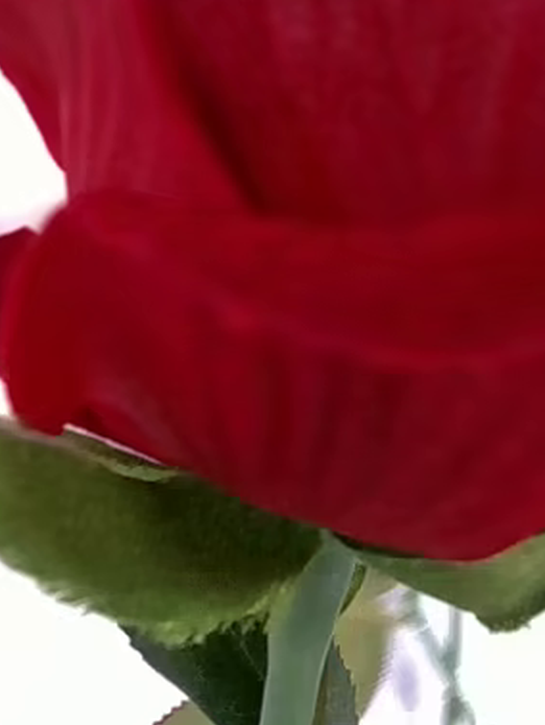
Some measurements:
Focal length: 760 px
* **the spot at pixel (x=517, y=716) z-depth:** 307 mm.
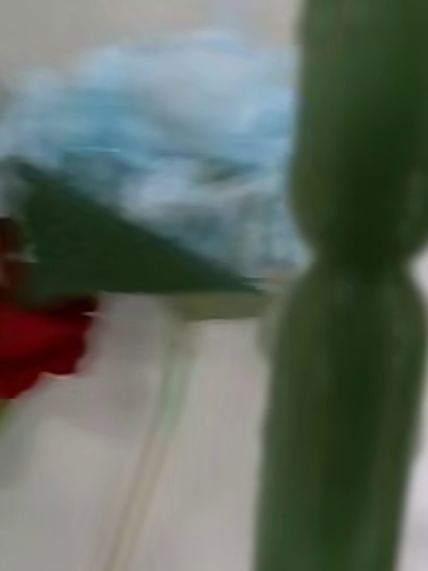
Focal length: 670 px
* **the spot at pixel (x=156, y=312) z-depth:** 300 mm.
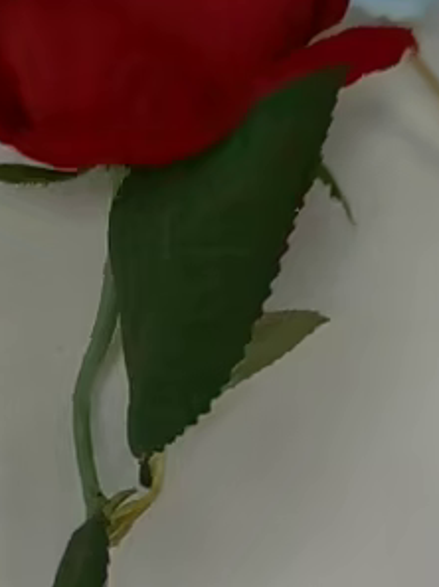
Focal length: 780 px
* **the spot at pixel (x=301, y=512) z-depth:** 225 mm.
